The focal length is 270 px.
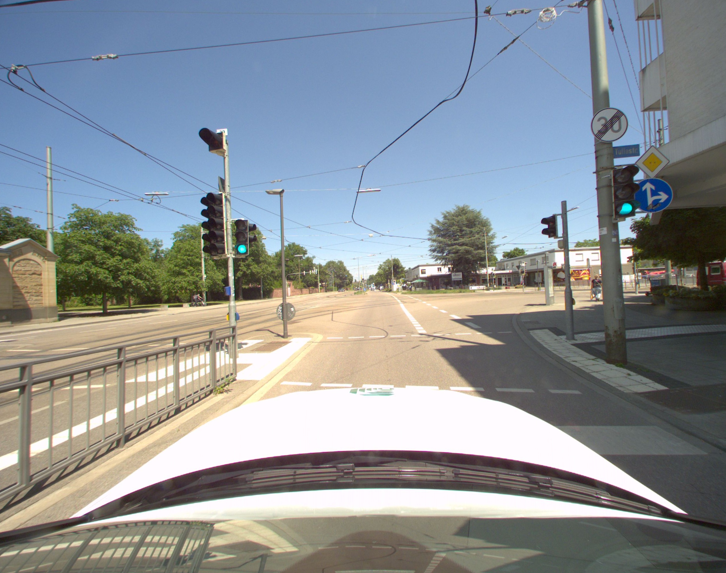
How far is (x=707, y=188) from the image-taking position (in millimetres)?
5710

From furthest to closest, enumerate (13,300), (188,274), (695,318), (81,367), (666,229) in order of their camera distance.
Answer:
(188,274), (13,300), (666,229), (695,318), (81,367)

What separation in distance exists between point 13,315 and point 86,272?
6.46 meters

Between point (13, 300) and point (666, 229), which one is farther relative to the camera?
point (13, 300)

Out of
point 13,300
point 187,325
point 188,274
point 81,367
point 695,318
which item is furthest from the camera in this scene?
point 188,274

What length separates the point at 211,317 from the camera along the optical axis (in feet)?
58.2

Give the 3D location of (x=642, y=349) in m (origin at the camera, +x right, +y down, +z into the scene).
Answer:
(5.51, 1.24, 5.26)

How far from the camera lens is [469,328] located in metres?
9.13

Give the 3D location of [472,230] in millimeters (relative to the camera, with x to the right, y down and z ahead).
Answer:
(22787, -11492, 56229)

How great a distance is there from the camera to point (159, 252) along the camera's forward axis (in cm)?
5713

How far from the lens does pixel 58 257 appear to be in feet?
63.1

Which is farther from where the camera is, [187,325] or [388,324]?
[187,325]

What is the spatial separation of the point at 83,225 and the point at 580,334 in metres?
34.4

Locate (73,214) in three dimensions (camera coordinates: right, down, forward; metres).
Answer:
(-24.76, -6.09, 23.86)

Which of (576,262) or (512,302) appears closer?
(512,302)

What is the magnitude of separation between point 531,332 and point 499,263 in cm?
7337

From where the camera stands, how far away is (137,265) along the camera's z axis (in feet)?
80.3

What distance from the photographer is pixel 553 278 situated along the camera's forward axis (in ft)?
54.5

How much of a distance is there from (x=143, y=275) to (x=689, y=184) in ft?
110

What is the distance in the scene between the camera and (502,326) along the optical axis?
30.5 feet

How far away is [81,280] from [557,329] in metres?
30.3

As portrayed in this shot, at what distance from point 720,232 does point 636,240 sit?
228 cm

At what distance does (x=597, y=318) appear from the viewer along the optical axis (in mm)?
9160
